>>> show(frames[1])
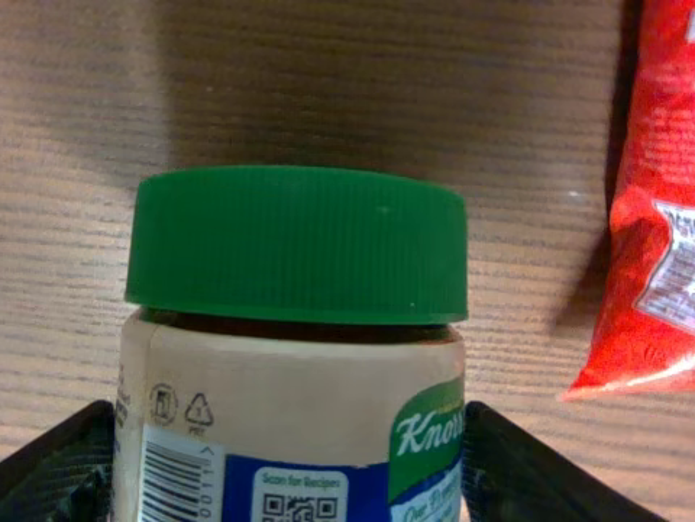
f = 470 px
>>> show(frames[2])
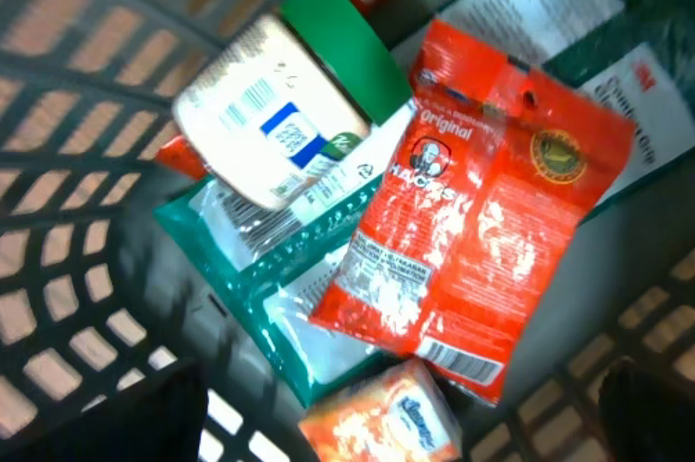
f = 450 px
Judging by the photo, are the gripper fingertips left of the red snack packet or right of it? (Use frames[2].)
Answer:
left
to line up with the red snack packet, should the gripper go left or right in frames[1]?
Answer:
right
